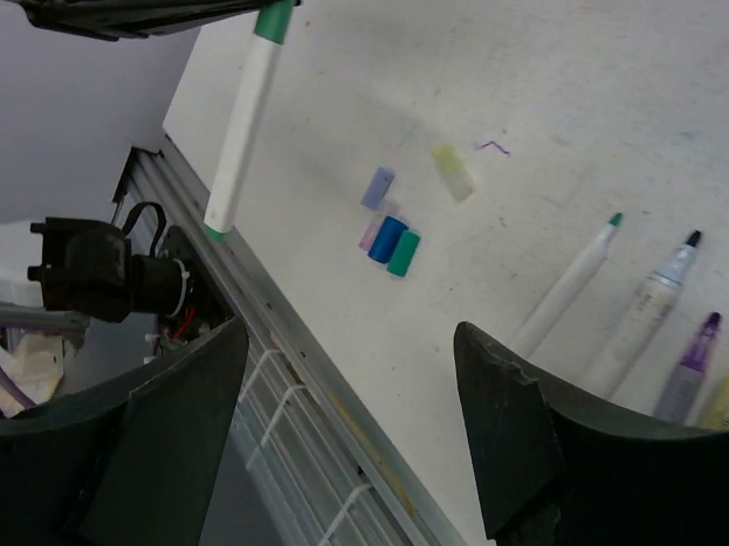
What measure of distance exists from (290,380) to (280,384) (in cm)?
1.4

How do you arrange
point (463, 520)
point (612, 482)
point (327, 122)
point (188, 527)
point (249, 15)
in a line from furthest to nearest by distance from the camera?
point (249, 15) → point (327, 122) → point (463, 520) → point (188, 527) → point (612, 482)

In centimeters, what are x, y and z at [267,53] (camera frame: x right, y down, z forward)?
(-3.9, -8.8, 18.5)

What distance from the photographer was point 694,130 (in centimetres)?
20.9

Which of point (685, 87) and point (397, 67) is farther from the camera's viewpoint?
point (397, 67)

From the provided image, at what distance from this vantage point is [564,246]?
241mm

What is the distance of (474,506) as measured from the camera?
0.25 metres

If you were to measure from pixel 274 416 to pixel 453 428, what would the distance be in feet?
0.59

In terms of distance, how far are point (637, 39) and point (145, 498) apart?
0.933ft

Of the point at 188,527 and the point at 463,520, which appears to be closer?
the point at 188,527

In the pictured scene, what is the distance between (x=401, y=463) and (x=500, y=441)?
8.34 inches

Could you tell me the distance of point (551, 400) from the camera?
0.08 meters

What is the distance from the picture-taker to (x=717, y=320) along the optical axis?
188mm

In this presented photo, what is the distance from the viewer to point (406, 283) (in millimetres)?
311

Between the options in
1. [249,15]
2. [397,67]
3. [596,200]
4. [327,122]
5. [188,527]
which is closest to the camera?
[188,527]

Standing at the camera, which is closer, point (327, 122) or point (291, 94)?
point (327, 122)

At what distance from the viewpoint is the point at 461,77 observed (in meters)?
0.31

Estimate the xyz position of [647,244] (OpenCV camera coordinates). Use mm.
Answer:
(134, -13, 214)

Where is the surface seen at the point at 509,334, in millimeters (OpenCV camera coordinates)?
(81, 35, 255)

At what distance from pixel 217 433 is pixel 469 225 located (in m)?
0.21

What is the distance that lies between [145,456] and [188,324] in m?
0.44

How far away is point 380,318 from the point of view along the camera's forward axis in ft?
1.06

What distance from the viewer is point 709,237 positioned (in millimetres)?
198
